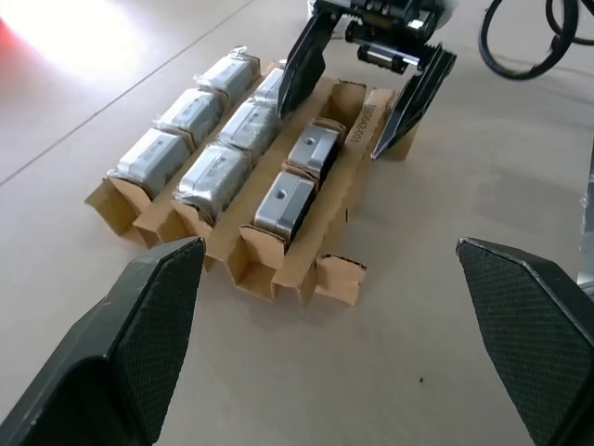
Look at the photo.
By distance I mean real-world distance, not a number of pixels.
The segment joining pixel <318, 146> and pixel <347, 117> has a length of 6.7cm.
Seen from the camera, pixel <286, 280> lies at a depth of 18.3cm.
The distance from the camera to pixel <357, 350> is 18.3cm.
